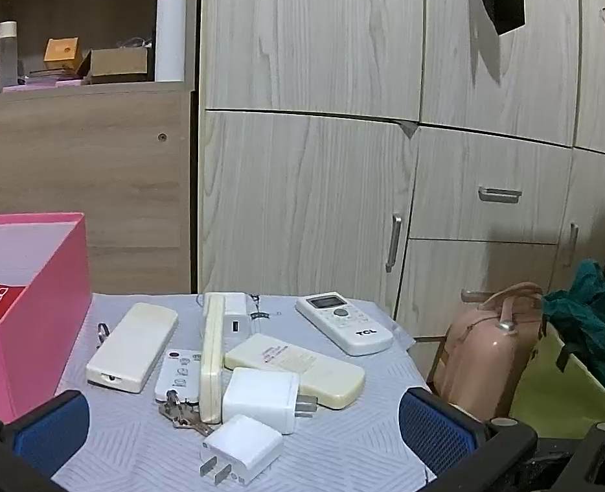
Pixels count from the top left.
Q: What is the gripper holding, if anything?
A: Nothing
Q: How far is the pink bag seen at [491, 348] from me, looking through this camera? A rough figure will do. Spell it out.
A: thirty-three inches
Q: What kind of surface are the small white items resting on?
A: A cloth-covered table
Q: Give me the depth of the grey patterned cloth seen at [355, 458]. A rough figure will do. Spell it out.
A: thirteen inches
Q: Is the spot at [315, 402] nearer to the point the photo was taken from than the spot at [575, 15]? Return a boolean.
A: true
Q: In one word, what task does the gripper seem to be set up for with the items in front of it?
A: Sorting
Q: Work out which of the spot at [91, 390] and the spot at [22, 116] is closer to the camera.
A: the spot at [91, 390]
